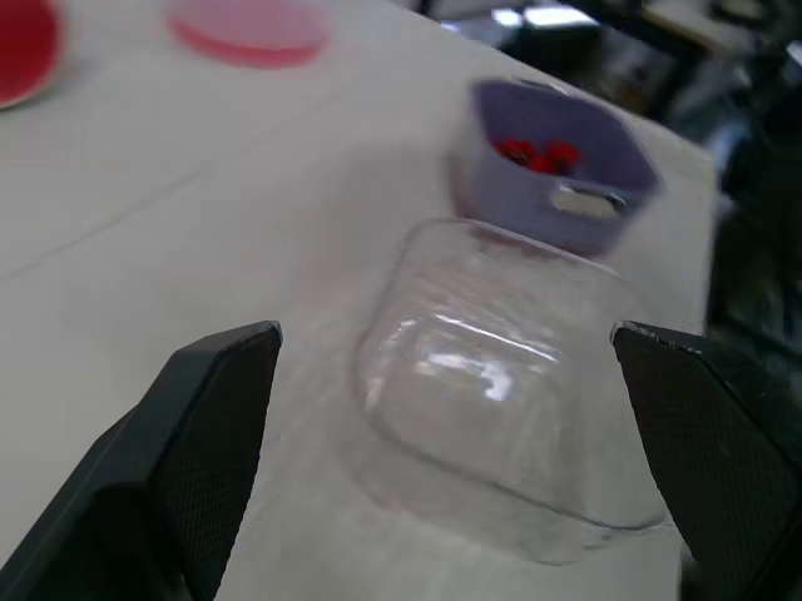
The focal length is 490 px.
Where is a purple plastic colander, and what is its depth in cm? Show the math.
Position in the image: (510, 197)
Opposite edges: (475, 140), (648, 199)
Size in the image = sqrt((648 - 475)**2 + (199 - 140)**2) = 183 px
Real size ~ 13.6 cm
Distance from the camera = focal length * real size / size in the image = 490 * 13.6 / 183 = 36.4 cm
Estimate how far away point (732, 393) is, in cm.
6.6
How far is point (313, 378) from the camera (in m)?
0.266
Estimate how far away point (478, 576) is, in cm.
22.5
